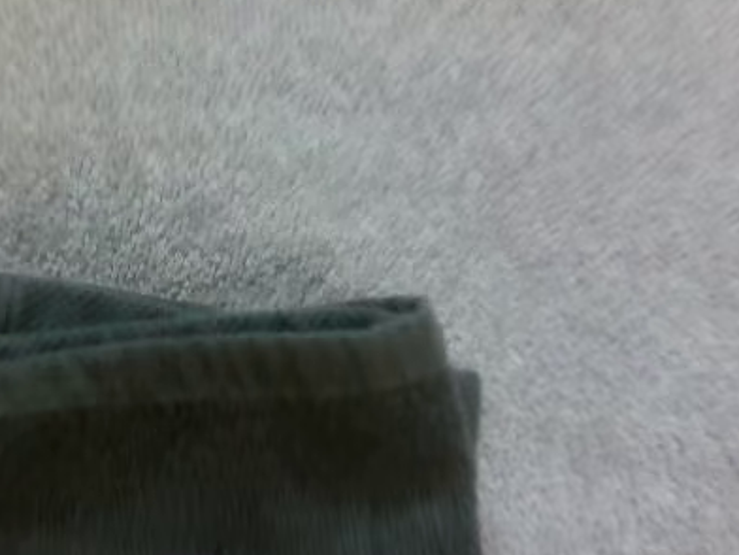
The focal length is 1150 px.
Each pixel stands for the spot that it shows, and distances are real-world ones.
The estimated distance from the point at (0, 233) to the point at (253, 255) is 62 mm.
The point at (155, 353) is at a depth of 231 mm.
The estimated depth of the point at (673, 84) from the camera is 305 mm.
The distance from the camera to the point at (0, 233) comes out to 280 mm.
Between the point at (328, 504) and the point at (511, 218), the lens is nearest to the point at (328, 504).
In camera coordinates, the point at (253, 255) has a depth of 288 mm.
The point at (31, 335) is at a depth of 242 mm.
